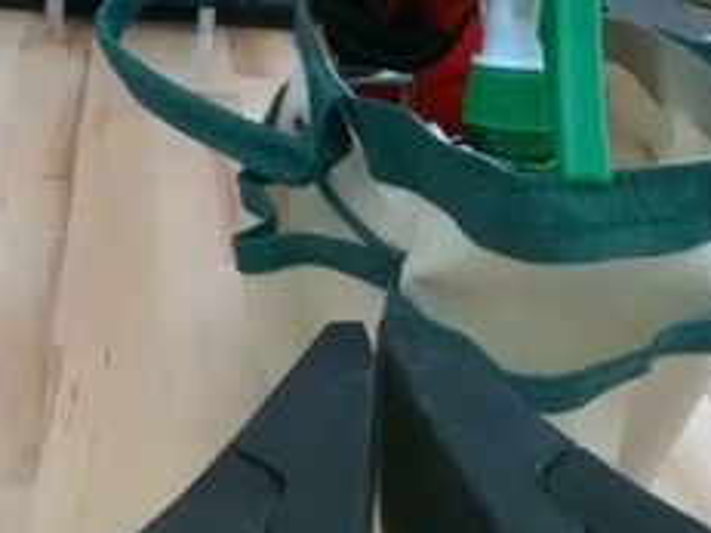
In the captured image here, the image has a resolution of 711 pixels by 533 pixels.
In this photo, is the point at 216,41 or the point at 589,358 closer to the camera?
the point at 589,358

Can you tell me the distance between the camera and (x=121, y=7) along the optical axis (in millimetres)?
297

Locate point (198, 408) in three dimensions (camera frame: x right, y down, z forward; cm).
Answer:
(-5.6, 5.0, 35.4)

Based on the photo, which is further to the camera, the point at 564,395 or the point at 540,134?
the point at 540,134

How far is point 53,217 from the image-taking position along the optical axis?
451 mm

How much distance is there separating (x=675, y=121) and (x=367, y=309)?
0.10 meters

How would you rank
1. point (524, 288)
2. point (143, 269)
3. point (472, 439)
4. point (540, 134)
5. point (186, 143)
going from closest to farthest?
1. point (472, 439)
2. point (524, 288)
3. point (540, 134)
4. point (143, 269)
5. point (186, 143)

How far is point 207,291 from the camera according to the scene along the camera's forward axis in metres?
0.42

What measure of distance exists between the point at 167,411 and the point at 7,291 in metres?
0.10

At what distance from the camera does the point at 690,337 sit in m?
0.23

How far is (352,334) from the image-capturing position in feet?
0.33

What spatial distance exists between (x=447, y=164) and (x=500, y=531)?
146mm

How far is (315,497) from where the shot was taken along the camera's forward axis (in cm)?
6.7

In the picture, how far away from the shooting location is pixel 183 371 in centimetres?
37.2

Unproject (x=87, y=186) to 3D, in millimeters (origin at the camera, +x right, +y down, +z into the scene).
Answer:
(-132, -39, 482)

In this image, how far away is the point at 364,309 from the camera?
0.836 ft

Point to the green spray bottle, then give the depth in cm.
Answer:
(574, 32), 22.1 cm

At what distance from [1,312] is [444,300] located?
0.733ft
